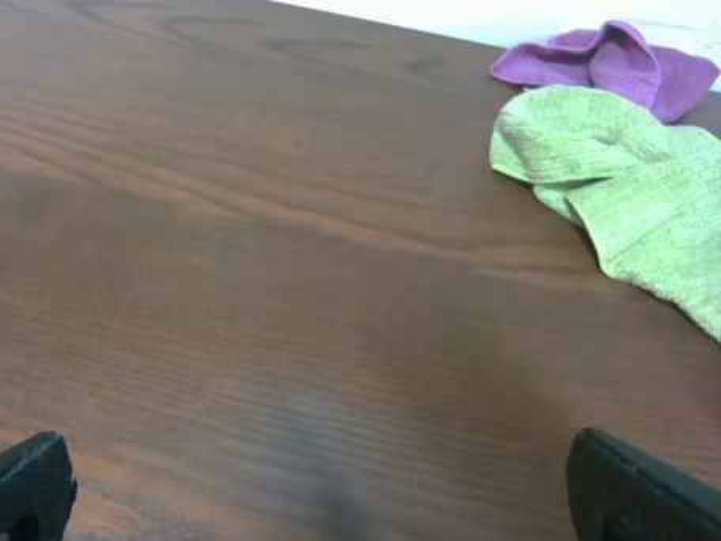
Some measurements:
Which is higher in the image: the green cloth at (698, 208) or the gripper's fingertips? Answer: the green cloth at (698, 208)
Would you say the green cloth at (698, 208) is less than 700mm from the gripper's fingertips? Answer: yes
